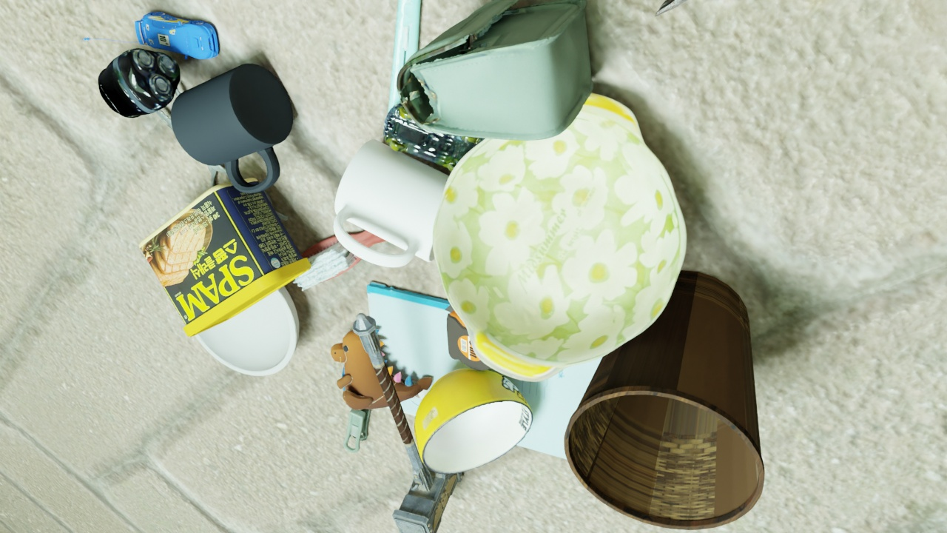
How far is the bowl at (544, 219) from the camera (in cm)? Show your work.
Edge pixels: (446, 291), (675, 191)
True span ≈ 19.5 cm
Apparent span = √((675 − 446)² + (291 − 191)²) = 250 px
Focal length ≈ 680 px
Distance = focal length × true span ÷ apparent span = 680 × 19.5 ÷ 250 = 53.0 cm
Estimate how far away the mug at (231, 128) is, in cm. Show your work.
Edge pixels: (245, 63), (244, 193)
True span ≈ 11.7 cm
Apparent span = √((245 − 244)² + (193 − 63)²) = 130 px
Distance = focal length × true span ÷ apparent span = 680 × 11.7 ÷ 130 = 61.2 cm
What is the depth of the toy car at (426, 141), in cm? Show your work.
Edge pixels: (386, 116), (467, 151)
True span ≈ 7.4 cm
Apparent span = √((467 − 386)² + (151 − 116)²) = 88 px
Distance = focal length × true span ÷ apparent span = 680 × 7.4 ÷ 88 = 57.2 cm
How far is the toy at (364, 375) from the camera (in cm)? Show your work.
Edge pixels: (331, 347), (415, 395)
True span ≈ 10.4 cm
Apparent span = √((415 − 331)² + (395 − 347)²) = 97 px
Distance = focal length × true span ÷ apparent span = 680 × 10.4 ÷ 97 = 72.9 cm
